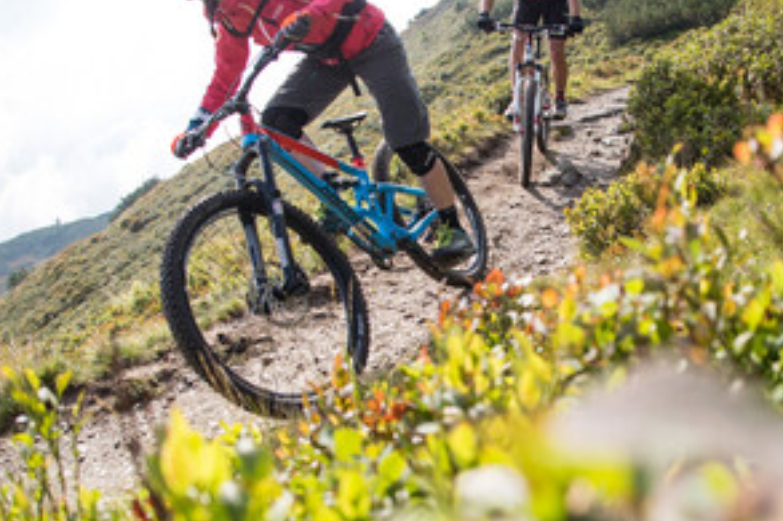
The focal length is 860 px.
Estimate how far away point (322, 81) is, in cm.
324.6
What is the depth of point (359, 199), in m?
3.065
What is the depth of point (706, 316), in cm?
122.3
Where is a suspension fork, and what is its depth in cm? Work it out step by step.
Position in the image: (279, 236)
Opposite edges: (260, 134), (279, 297)
Apparent span = √((279 - 260)² + (297 - 134)²) = 164 px
Physical span ≈ 53.7 cm
Distance = focal length · physical span / apparent span = 860 · 53.7 / 164 = 281.6 cm
